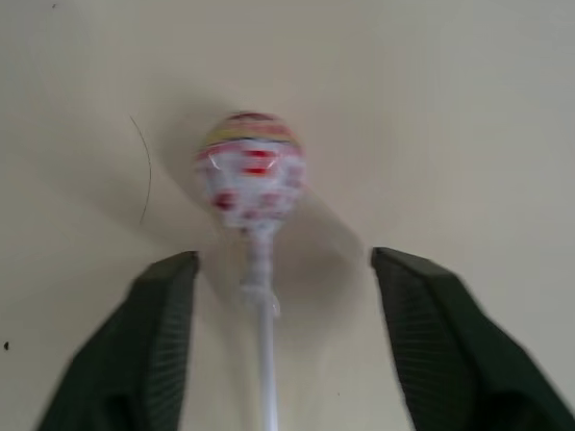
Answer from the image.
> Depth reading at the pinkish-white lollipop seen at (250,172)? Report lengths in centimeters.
approximately 9.0 centimetres
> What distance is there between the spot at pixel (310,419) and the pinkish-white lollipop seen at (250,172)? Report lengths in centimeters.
approximately 6.4 centimetres
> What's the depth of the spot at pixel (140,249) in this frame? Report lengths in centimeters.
approximately 10.3 centimetres
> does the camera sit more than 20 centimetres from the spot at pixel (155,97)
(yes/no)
no
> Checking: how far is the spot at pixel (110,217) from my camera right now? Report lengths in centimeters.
approximately 10.3 centimetres
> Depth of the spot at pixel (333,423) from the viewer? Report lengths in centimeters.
approximately 10.3 centimetres
